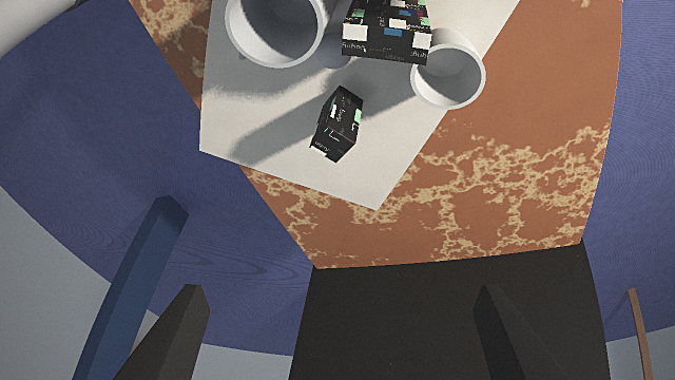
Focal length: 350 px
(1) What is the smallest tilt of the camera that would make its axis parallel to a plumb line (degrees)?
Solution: 49°
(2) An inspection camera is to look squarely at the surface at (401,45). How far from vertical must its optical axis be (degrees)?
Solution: 0°
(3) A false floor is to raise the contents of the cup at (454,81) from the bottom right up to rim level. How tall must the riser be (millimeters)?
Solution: 55 mm
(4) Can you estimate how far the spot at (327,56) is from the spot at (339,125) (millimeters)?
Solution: 78 mm
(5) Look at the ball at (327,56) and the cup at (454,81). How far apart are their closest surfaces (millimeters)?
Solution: 66 mm
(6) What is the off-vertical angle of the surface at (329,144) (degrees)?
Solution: 90°
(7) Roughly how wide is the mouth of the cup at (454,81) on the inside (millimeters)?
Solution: 70 mm
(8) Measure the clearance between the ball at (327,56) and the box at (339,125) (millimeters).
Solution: 37 mm
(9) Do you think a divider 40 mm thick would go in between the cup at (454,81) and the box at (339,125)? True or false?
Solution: True
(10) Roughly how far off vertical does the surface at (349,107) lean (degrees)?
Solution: 0°
